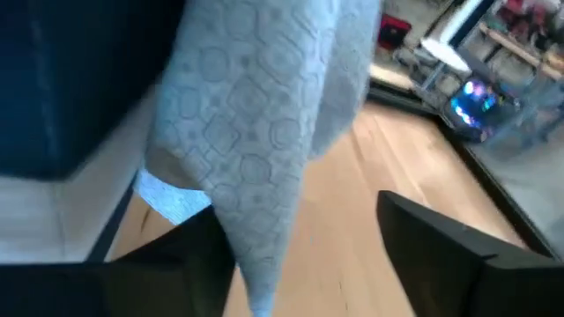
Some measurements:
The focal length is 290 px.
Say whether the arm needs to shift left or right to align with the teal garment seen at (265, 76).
Left.
